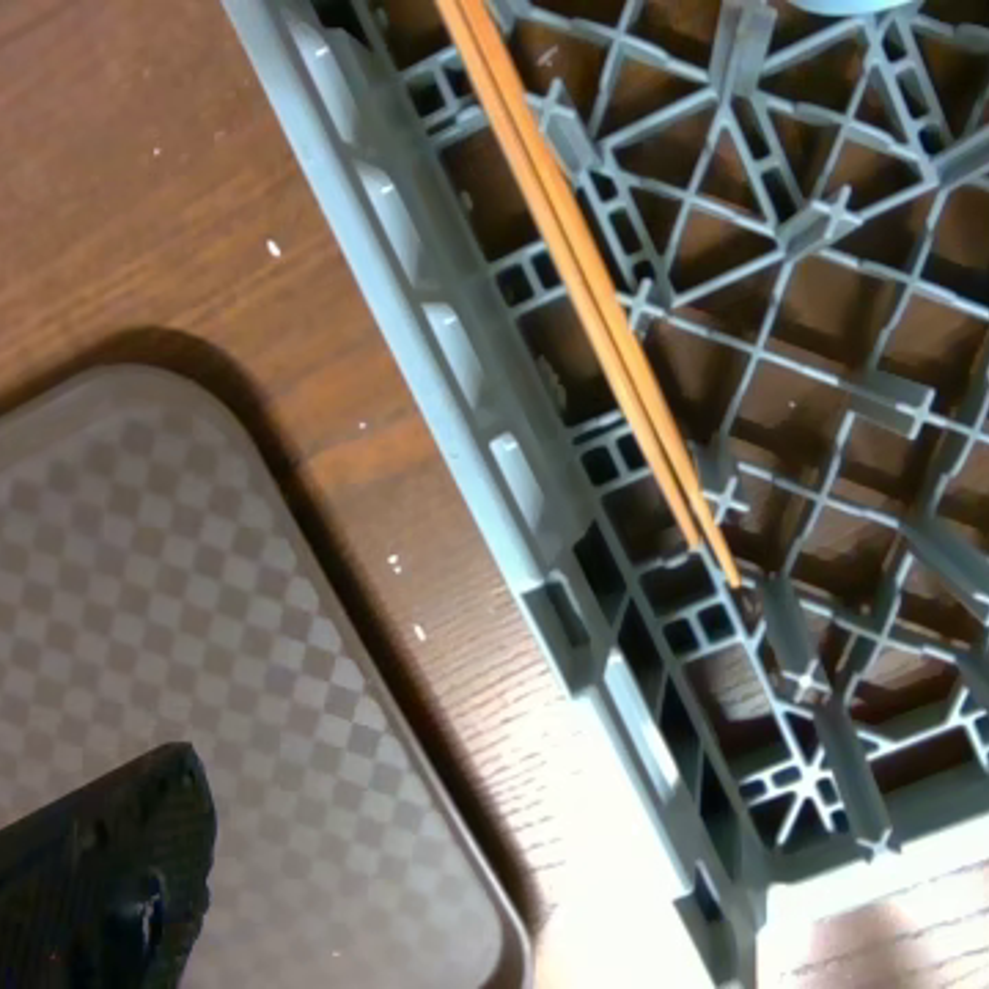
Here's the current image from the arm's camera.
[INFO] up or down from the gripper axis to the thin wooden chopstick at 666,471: Down.
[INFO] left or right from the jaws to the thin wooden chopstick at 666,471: Right.
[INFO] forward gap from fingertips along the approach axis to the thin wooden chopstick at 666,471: 0.198 metres.
